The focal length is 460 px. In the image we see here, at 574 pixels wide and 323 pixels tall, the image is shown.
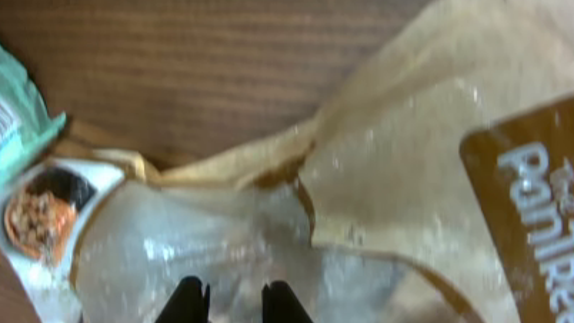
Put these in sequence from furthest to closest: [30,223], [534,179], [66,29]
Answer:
[66,29], [30,223], [534,179]

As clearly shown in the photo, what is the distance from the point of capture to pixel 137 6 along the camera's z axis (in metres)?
0.19

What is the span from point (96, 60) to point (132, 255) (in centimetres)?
8.8

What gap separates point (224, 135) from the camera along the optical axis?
183 mm

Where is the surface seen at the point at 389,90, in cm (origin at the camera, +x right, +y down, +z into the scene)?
(3.5, -2.5, 16.2)

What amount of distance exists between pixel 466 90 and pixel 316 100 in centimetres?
5.2

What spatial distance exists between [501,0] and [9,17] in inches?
8.19

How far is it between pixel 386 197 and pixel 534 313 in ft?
0.18

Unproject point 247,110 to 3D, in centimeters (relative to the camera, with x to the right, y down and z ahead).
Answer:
(-1.6, -2.0, 18.1)

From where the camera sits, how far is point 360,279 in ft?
0.52

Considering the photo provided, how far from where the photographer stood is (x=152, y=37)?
18.8 centimetres

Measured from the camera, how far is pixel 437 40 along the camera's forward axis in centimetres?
16.2

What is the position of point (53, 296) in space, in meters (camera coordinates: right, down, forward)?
(-0.088, 0.051, 0.171)

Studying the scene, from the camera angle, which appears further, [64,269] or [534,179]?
[64,269]

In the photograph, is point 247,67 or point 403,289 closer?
point 403,289

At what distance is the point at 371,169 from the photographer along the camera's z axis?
0.515ft

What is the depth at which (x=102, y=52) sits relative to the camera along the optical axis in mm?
193

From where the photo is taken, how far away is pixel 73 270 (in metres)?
0.17

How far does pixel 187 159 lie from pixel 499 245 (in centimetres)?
11.5

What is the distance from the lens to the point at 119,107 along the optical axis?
0.19 metres

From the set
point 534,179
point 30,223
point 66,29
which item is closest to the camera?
point 534,179
